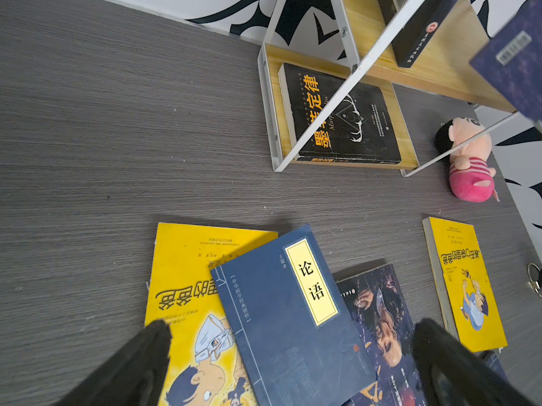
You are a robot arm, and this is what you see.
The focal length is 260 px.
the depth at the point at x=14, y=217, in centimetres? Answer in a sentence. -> The depth of the point at x=14, y=217 is 26.3 cm.
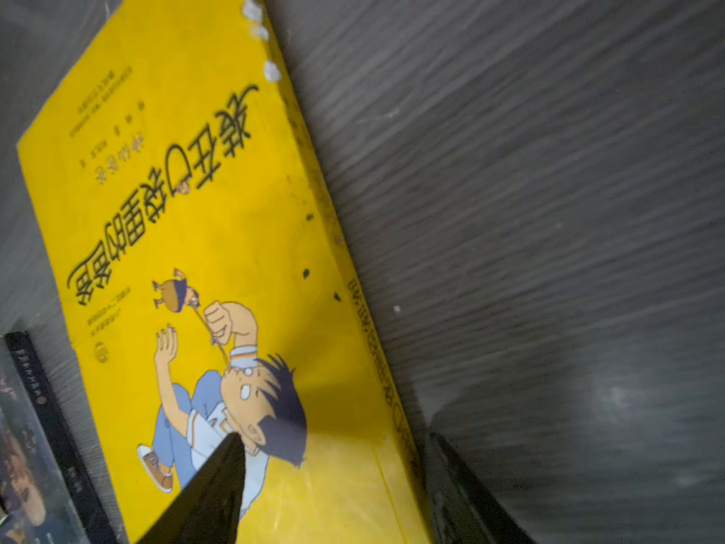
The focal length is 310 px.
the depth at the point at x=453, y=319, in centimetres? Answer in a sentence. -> The depth of the point at x=453, y=319 is 8.9 cm.
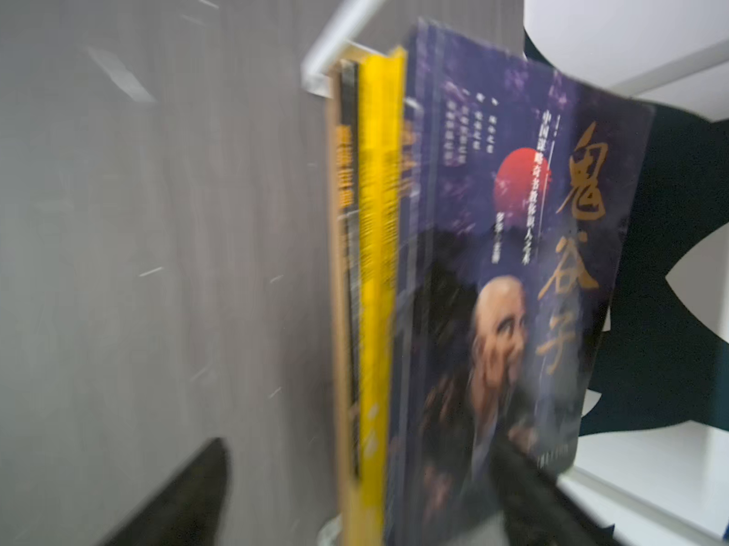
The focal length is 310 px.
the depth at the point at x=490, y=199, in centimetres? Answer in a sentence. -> The depth of the point at x=490, y=199 is 14.8 cm.
